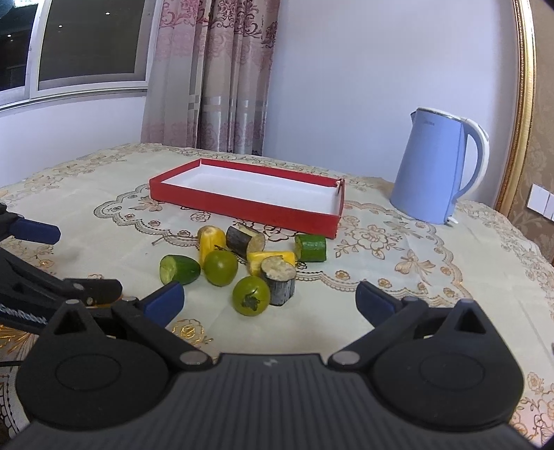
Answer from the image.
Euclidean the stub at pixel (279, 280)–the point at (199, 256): 4.5 inches.
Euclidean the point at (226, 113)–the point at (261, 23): 21.4 inches.
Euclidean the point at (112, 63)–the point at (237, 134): 28.7 inches.
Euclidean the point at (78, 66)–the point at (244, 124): 34.4 inches.
